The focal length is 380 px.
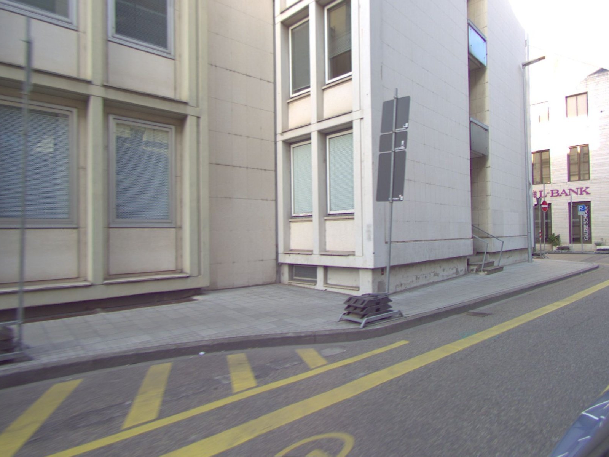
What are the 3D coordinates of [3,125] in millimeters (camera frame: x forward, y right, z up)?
(6456, -5313, 1758)

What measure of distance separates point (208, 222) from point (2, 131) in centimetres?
405

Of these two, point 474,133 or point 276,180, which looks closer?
point 276,180

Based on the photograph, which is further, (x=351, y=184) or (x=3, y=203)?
(x=351, y=184)

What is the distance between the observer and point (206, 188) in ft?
28.1

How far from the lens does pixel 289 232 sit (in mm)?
10471

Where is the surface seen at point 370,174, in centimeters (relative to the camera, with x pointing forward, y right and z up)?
(840, 144, 114)

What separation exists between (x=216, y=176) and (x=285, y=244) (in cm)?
258

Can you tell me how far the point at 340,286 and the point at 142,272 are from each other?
451 centimetres

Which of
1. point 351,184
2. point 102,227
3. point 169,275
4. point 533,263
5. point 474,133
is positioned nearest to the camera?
point 102,227

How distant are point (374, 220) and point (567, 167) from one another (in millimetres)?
27857

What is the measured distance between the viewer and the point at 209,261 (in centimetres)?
914

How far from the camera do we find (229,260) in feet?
31.2

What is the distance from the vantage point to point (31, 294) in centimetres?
636

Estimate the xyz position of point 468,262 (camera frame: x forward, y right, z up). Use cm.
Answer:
(1255, 534, -105)

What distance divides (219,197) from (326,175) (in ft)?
9.02

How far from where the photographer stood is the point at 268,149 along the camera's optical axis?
10.4 m

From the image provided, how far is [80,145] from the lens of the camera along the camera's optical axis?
717 centimetres

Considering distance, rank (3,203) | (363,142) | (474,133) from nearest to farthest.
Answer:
(3,203) → (363,142) → (474,133)

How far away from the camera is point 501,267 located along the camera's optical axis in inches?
520

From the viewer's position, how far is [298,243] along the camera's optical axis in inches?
404

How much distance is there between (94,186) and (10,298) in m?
2.27
